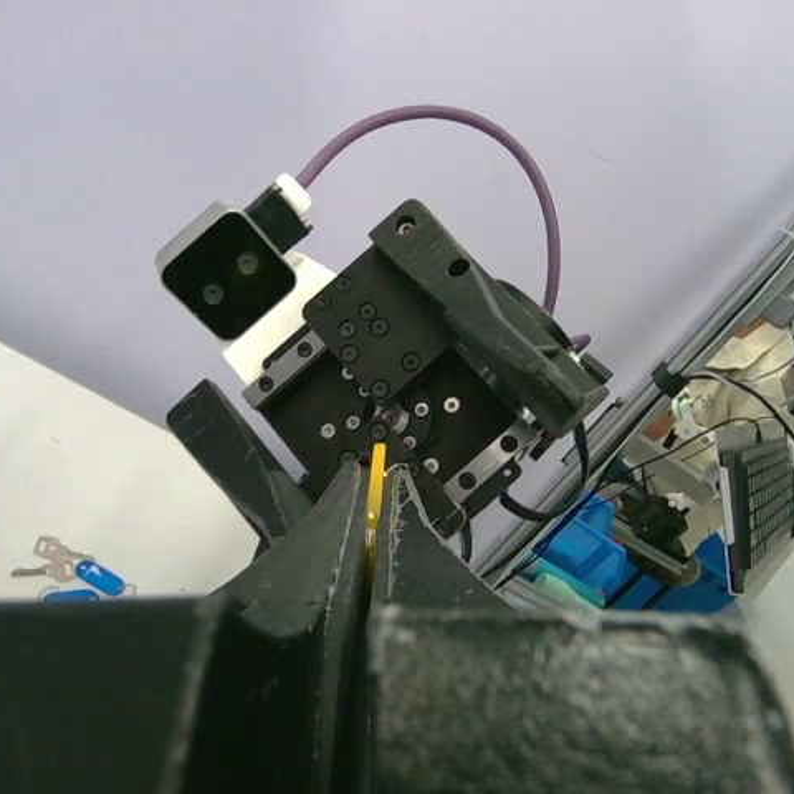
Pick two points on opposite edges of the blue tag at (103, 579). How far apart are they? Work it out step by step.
Physical size ≈ 5.0 cm
Edges: (76, 564), (123, 591)
Apparent size = √((123 - 76)² + (591 - 564)²) = 54 px
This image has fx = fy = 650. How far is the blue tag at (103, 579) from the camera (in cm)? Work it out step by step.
Depth = focal length × physical size / apparent size = 650 × 5.0 / 54 = 60.2 cm
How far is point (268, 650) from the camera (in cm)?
4.2
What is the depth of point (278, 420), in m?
0.26
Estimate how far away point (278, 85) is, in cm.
67.6
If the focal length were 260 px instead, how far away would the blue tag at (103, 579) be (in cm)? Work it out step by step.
Depth = focal length × physical size / apparent size = 260 × 5.0 / 54 = 24.1 cm
